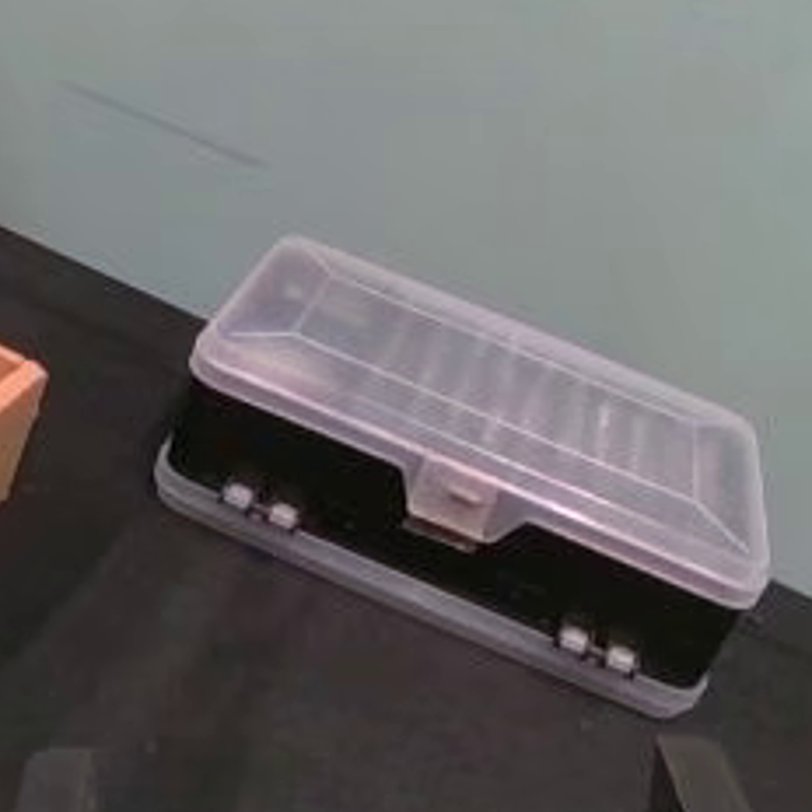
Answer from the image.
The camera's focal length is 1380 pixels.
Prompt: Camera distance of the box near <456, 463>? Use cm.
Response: Around 35.9 cm

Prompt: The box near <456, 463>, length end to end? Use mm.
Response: Around 158 mm

